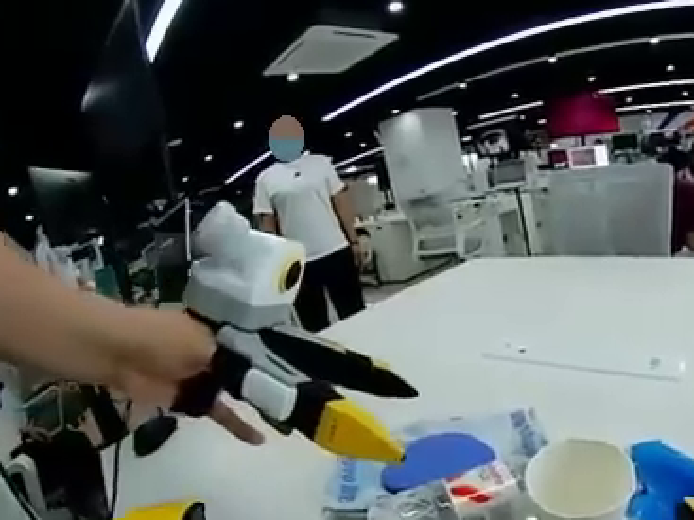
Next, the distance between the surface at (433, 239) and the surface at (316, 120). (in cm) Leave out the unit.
308
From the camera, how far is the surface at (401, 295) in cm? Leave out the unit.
107
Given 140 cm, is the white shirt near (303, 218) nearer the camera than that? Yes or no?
No.
